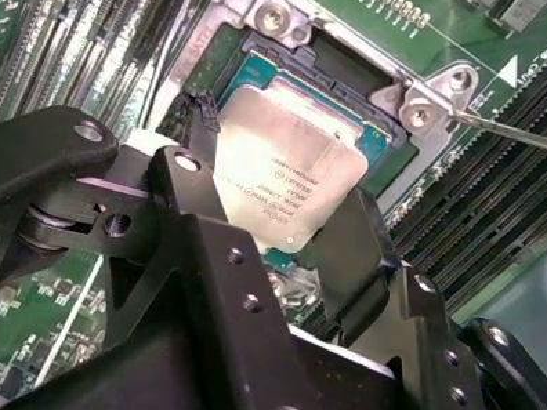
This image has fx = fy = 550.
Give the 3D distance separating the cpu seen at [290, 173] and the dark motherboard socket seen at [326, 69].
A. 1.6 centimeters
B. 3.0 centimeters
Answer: B
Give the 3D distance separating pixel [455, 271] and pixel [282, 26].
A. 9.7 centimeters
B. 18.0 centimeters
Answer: A
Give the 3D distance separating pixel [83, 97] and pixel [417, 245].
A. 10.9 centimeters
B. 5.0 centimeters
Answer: A
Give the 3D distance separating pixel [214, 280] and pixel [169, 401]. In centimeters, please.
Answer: 1.9 centimeters
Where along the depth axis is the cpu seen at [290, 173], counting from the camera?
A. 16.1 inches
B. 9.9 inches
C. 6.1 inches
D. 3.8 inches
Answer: C
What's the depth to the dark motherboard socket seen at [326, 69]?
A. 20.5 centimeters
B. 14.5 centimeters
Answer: B
